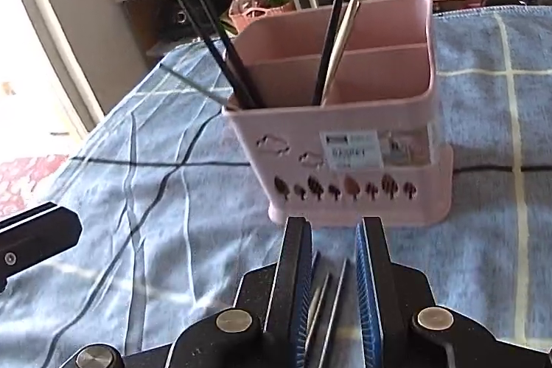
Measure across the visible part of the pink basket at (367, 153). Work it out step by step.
True size: about 14.0 cm
Edges: (237, 134), (439, 106)
Apparent size = sqrt((439 - 237)^2 + (134 - 106)^2) = 204 px
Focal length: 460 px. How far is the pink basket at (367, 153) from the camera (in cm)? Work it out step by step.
Distance from the camera = focal length * true size / apparent size = 460 * 14.0 / 204 = 31.6 cm
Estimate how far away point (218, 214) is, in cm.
38.4
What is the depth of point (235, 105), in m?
0.33
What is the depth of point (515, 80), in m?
0.45
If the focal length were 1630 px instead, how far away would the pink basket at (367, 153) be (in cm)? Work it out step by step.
Distance from the camera = focal length * true size / apparent size = 1630 * 14.0 / 204 = 111.9 cm
